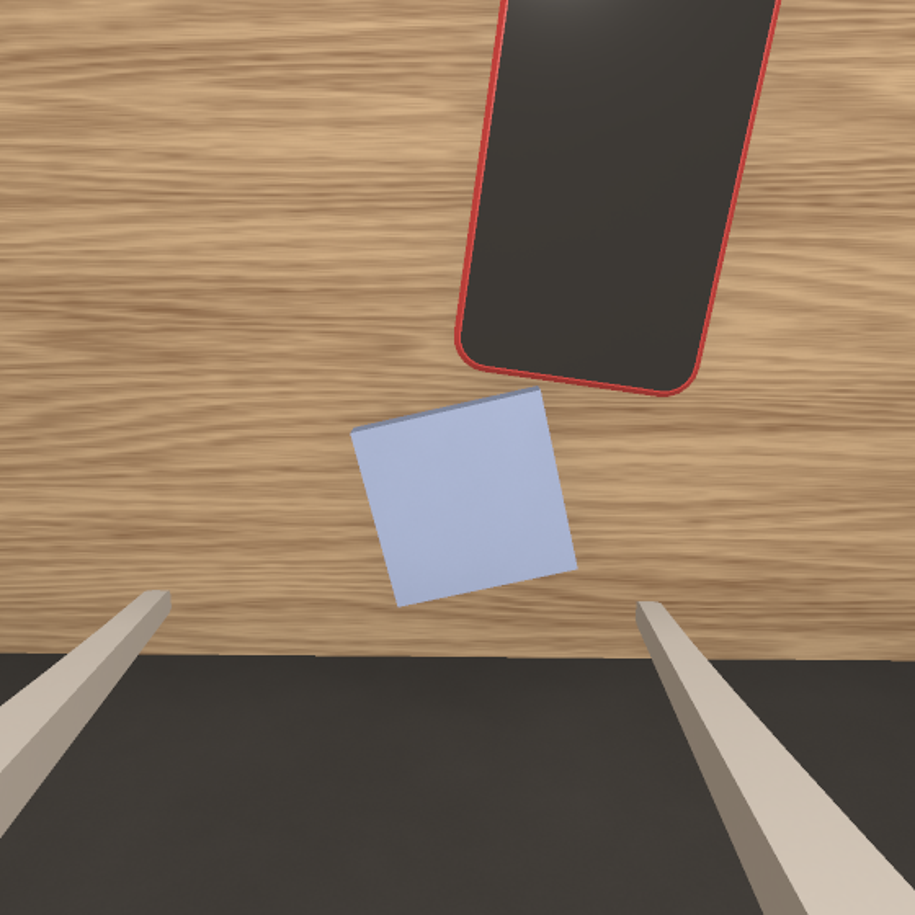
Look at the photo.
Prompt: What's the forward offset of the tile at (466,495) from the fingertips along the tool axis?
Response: About 7.5 cm.

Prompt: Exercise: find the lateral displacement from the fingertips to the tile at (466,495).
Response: 1.3 cm right, approximately.

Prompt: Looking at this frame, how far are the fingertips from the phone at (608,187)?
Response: 12.6 cm.

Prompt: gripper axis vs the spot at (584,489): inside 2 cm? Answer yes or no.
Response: No.

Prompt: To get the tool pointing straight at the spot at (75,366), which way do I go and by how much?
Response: 10.3 cm left and 3.6 cm up in the gripper frame.

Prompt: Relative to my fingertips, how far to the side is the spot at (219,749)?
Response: Roughly 5.2 cm left for the spot at (219,749).

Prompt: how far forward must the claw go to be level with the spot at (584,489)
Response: Around 8.3 cm forward.

